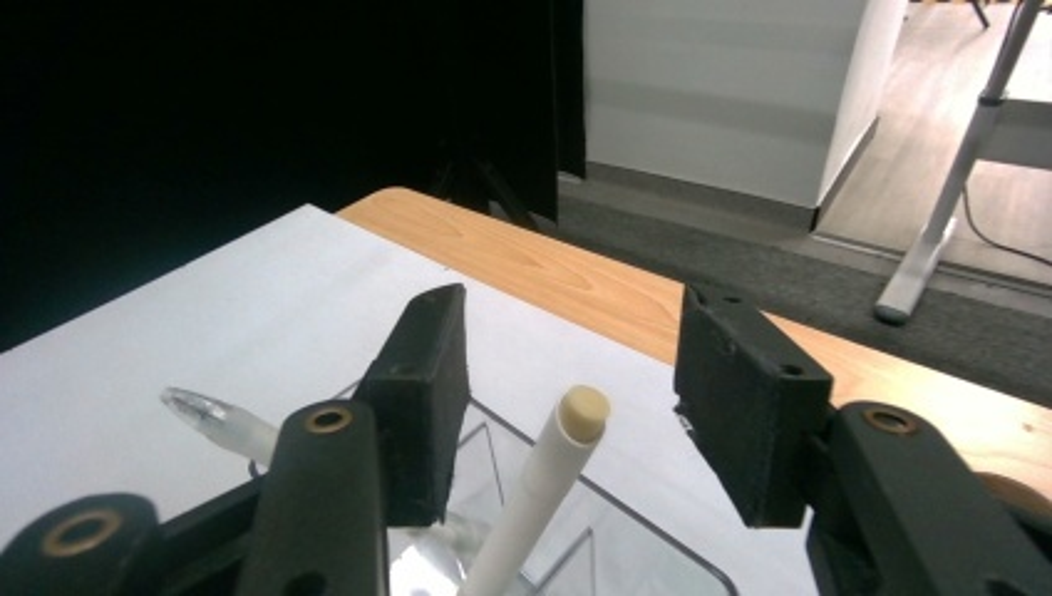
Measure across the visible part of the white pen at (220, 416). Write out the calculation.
True size ≈ 1.0 cm
Opposite edges: (211, 439), (227, 403)
Size in pixels = √((227 - 211)² + (439 - 403)²) = 39 px
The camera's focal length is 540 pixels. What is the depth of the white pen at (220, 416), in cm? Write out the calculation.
Depth = focal length × true size / size in pixels = 540 × 1.0 / 39 = 13.8 cm
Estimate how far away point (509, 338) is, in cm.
34.2
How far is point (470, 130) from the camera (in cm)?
143.2
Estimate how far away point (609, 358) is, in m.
0.32
